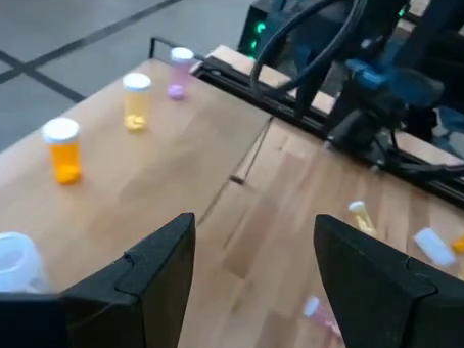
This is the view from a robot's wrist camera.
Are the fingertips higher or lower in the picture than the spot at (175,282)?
higher
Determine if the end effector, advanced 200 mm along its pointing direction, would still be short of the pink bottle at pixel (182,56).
yes
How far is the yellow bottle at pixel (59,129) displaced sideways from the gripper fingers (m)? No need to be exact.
left: 0.15 m
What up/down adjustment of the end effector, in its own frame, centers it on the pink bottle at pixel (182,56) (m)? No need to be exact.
up: 0.05 m
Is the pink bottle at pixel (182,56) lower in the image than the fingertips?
no
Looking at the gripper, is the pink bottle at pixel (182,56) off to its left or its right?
left
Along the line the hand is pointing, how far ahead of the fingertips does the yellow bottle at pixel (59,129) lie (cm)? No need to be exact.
17 cm
